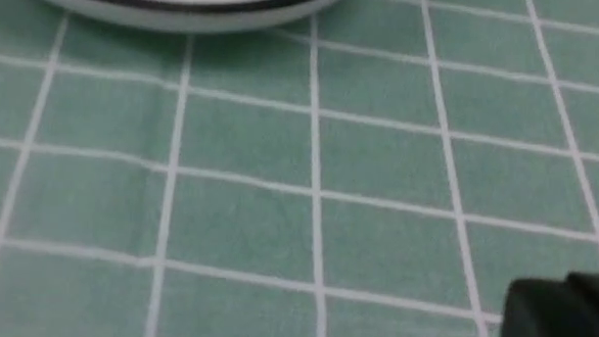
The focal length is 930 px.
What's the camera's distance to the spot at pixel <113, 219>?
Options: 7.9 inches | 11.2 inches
11.2 inches
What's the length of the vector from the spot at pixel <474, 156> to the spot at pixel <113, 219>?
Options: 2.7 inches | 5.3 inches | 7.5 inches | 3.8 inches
5.3 inches
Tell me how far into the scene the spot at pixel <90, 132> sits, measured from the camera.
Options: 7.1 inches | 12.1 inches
12.1 inches
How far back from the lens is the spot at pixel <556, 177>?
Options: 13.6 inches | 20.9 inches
13.6 inches
